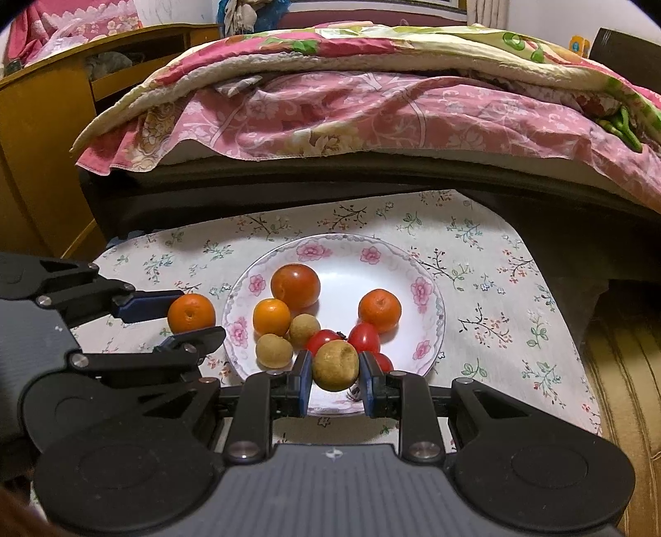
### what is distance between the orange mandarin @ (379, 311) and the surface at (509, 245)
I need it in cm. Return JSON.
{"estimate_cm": 20.9}

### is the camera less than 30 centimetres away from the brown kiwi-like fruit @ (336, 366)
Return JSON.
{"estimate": true}

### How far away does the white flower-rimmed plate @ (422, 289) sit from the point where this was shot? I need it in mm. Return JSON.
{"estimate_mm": 260}

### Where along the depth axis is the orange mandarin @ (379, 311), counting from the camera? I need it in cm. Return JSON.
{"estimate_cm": 23.9}

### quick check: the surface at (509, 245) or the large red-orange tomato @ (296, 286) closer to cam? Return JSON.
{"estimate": "large red-orange tomato @ (296, 286)"}

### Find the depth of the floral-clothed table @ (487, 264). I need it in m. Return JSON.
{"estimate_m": 0.308}

